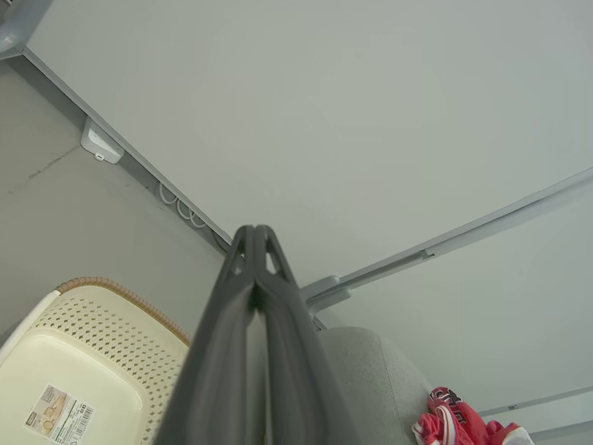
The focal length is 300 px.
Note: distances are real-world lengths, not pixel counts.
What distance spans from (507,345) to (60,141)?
4.969 ft

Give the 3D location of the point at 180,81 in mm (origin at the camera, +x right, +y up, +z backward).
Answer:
(-231, 284, -570)

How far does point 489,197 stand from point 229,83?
2.165 feet

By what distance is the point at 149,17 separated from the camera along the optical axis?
0.500 metres

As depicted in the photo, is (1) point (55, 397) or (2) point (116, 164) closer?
(1) point (55, 397)

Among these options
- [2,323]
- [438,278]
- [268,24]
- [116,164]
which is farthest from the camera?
[438,278]

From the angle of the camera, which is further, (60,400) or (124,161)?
(124,161)

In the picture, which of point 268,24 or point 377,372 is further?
point 377,372

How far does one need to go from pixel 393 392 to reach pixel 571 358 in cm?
107.6

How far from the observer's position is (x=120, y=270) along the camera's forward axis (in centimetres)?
57.4

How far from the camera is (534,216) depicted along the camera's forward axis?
79.7 centimetres

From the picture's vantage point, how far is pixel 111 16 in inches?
19.45

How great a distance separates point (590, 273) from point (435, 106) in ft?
2.438

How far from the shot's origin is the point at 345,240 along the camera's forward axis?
84.0 cm

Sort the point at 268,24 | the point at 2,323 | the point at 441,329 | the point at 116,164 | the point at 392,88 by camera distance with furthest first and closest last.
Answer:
the point at 441,329 > the point at 116,164 > the point at 392,88 > the point at 268,24 > the point at 2,323

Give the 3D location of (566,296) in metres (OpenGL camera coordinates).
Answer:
(0.826, -0.226, -0.984)

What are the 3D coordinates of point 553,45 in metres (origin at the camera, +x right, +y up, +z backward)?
(0.468, 0.323, -0.563)

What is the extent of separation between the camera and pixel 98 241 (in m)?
0.561

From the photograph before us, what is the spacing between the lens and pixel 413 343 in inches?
45.58

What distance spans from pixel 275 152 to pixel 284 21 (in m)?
0.254

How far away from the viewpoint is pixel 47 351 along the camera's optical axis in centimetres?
39.6

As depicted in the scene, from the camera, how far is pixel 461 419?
1.971 feet

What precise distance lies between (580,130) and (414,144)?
34.7cm
